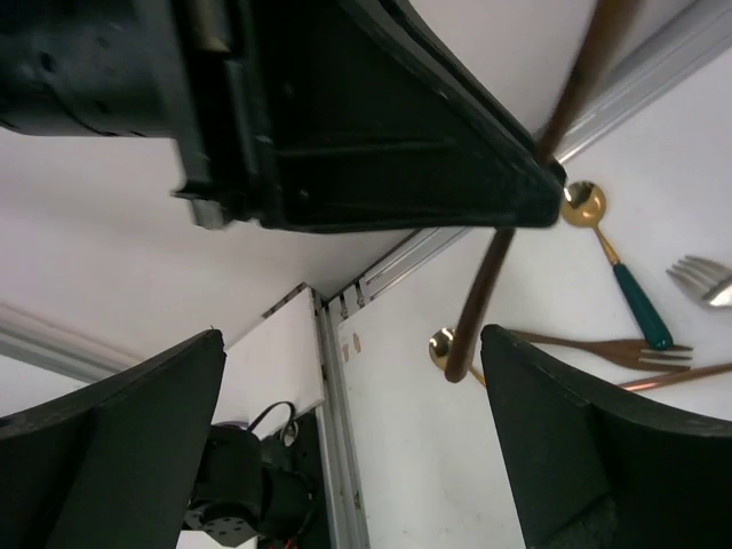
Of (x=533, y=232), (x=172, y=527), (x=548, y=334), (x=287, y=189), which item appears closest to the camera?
(x=172, y=527)

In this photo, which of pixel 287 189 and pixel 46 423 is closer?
pixel 46 423

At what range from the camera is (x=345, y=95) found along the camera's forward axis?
121 mm

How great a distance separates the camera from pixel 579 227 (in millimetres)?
414

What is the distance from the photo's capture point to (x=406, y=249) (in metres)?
0.576

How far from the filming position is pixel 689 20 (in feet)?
1.545

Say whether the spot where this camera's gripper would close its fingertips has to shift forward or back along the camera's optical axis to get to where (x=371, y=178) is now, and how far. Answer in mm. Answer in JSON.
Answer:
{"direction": "back", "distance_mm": 19}

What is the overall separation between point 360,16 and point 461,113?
3.4 cm

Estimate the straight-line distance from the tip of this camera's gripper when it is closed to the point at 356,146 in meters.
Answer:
0.061

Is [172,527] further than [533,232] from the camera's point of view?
No

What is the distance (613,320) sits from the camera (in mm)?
352

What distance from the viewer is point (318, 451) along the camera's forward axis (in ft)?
1.594

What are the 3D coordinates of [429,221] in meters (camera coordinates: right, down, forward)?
(0.018, -0.016, 0.131)

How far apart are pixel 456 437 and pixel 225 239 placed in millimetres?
383

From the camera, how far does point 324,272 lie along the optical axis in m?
0.672

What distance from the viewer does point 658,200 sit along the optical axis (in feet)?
1.236

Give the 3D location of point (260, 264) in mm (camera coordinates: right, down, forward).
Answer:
(-152, -18, 637)

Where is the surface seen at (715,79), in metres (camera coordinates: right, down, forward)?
(0.308, -0.176, 0.397)

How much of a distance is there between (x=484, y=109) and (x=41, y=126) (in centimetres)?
15.6

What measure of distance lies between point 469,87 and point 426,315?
0.377 meters

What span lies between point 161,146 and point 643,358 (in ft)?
1.634

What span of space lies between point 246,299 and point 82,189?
25.8 cm

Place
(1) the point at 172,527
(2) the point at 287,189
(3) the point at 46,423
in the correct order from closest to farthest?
1. (3) the point at 46,423
2. (1) the point at 172,527
3. (2) the point at 287,189

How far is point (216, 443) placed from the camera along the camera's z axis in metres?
0.385

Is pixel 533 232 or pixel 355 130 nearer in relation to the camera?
pixel 355 130

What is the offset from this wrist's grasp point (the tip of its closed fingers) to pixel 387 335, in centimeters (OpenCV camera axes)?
(2.7, 4.6, 36.4)

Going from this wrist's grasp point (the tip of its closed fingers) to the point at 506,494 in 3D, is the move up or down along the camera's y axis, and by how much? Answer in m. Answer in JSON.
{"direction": "down", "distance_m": 0.146}
